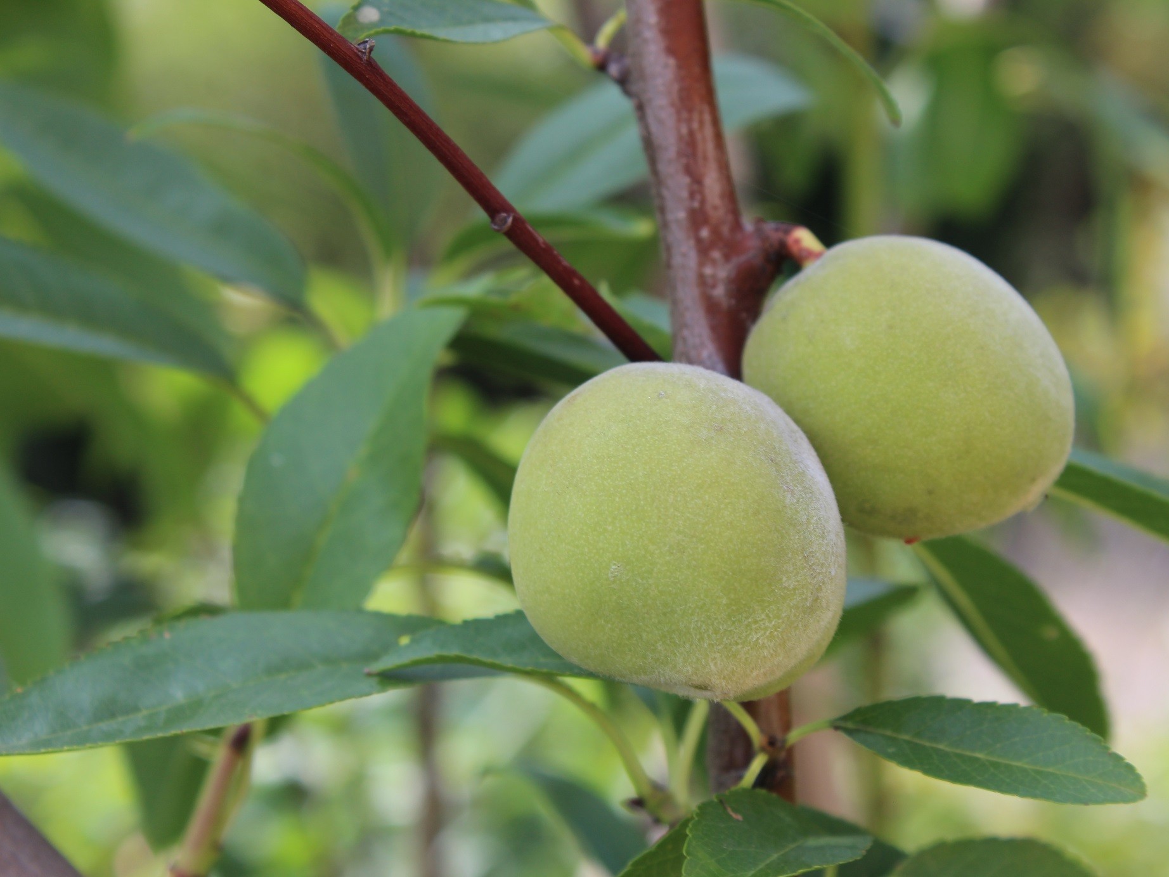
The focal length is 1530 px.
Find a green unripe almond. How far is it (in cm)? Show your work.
Location: (676, 534)
Edges: (547, 416), (813, 660)
Span in the image = sqrt((813 - 547)^2 + (660 - 416)^2) = 361 px
Physical span ≈ 3.8 cm
Distance from the camera = focal length * physical span / span in the image = 1530 * 3.8 / 361 = 16.1 cm
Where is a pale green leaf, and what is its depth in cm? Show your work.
Location: (997, 749)
Edges: (839, 718), (1144, 784)
Span in the image = sqrt((1144 - 839)^2 + (784 - 718)^2) = 312 px
Physical span ≈ 3.6 cm
Distance from the camera = focal length * physical span / span in the image = 1530 * 3.6 / 312 = 17.7 cm
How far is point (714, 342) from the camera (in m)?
0.19
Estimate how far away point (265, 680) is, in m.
0.19
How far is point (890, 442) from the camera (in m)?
0.18
